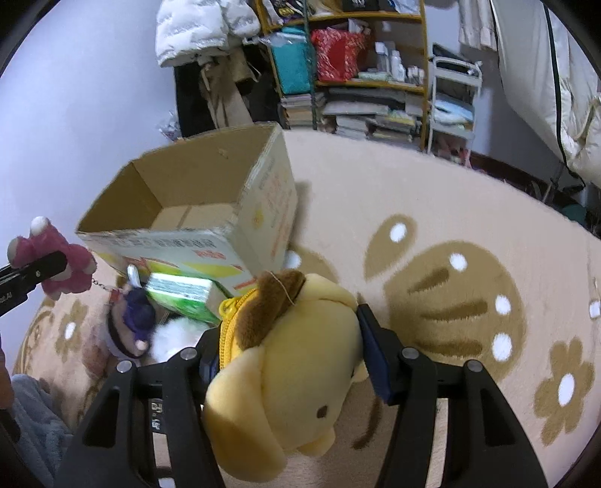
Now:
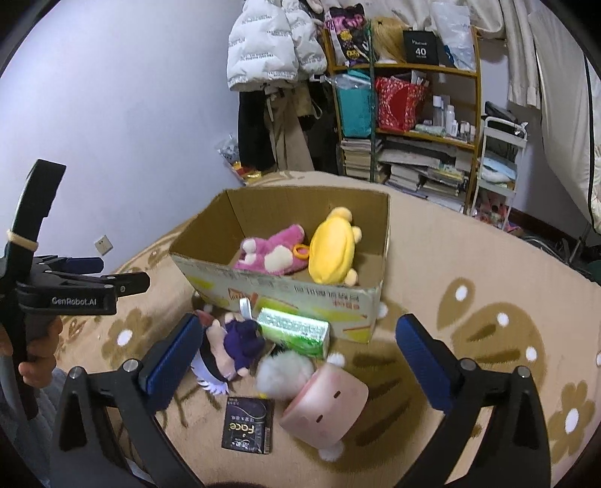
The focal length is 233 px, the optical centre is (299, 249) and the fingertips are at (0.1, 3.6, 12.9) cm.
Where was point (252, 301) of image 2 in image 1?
[145, 267]
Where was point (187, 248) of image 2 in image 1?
[92, 225]
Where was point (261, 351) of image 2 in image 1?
[155, 321]
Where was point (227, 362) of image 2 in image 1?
[130, 337]
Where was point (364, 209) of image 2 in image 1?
[246, 146]
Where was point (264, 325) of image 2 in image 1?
[152, 291]
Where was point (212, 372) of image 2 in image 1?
[122, 350]
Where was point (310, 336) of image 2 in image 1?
[193, 297]
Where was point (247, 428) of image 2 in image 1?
[157, 407]
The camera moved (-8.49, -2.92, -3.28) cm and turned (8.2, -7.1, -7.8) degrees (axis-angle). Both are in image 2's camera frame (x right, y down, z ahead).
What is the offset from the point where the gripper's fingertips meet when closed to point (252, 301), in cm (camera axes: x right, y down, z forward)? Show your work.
In image 1: (145, 267)
Lens distortion: too large to triangulate
Depth: about 25.5 cm
Right of the camera: about -5.4 cm
Down from the camera: about 5.9 cm
Offset = (right, down, depth) - fingertips = (-5.4, 5.9, 25.5) - (0.1, 3.6, 12.9) = (-5.5, 2.3, 12.6) cm
If I closed now, would that point be between the fingertips? no
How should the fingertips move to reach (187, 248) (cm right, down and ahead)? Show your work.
In image 1: (92, 225)
Lens distortion: too large to triangulate
Depth: about 28.5 cm
Right of the camera: about -15.0 cm
Down from the camera: about -0.1 cm
Offset = (right, down, depth) - fingertips = (-15.0, -0.1, 28.5) - (0.1, 3.6, 12.9) = (-15.1, -3.7, 15.6) cm
If I closed now, would that point be between the fingertips? no
